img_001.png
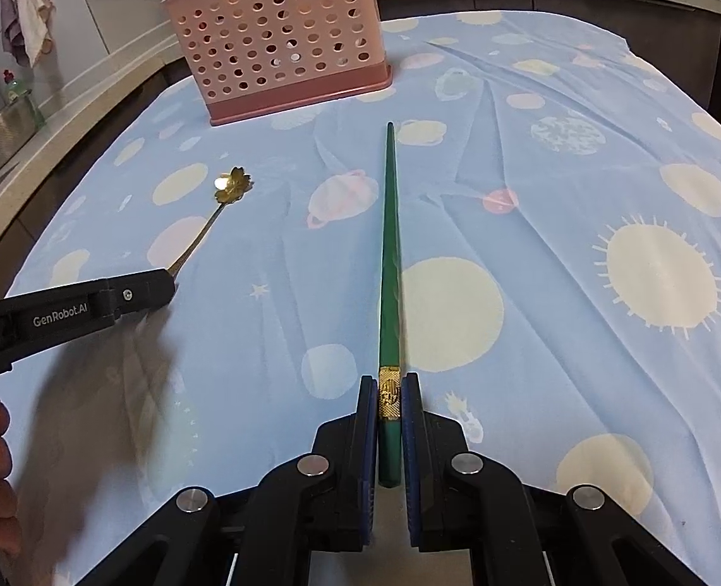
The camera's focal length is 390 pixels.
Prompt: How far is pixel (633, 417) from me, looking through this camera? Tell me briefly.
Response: About 10.8 centimeters.

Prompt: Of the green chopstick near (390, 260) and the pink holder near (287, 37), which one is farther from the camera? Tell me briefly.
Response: The pink holder, I'd say.

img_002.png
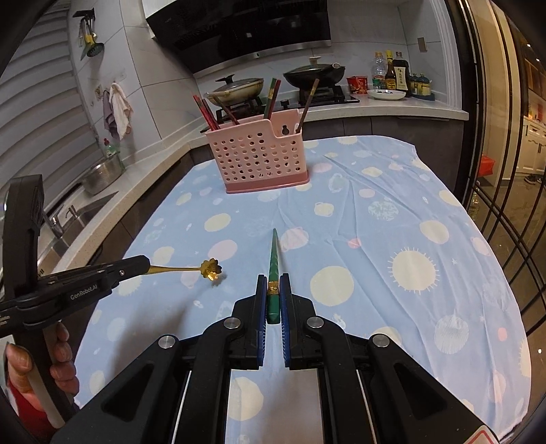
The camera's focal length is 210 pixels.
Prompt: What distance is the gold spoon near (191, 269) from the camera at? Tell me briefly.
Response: 29.5 centimeters from the camera.

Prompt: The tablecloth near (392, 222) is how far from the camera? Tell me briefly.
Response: Approximately 28.3 centimeters.

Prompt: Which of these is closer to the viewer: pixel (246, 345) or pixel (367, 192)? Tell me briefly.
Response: Should be pixel (246, 345).

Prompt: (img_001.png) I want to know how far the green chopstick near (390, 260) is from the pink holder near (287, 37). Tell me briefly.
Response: ~23.9 centimeters

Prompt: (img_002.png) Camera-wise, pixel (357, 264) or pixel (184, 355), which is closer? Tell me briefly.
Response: Pixel (184, 355) is nearer the lens.

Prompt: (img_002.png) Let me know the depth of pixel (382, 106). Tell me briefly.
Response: 64.6 centimeters.

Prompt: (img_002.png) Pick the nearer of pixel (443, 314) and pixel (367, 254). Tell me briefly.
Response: Pixel (443, 314), by the look of it.

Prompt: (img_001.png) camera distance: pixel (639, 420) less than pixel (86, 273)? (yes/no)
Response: yes

